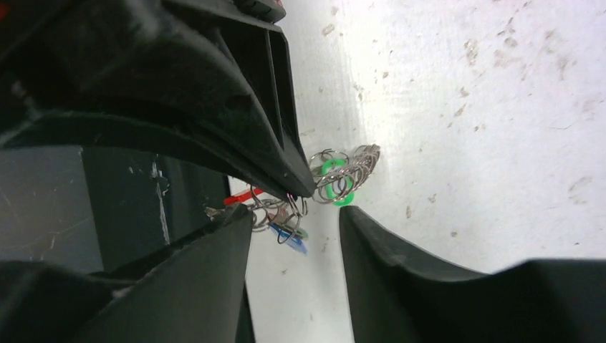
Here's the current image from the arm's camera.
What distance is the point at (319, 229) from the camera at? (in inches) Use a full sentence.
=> The camera sees the point at (319, 229) at a depth of 11.1 inches.
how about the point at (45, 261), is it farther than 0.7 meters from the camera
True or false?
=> False
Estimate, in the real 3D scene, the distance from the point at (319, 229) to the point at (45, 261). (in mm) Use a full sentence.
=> The distance of the point at (319, 229) from the point at (45, 261) is about 271 millimeters.
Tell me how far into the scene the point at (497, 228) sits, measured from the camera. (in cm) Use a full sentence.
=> The range from the camera to the point at (497, 228) is 27.3 centimeters.
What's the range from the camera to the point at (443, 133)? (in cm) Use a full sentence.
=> The distance between the lens and the point at (443, 133) is 26.9 centimeters.
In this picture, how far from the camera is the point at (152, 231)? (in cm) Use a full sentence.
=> The point at (152, 231) has a depth from the camera of 29.2 centimeters.
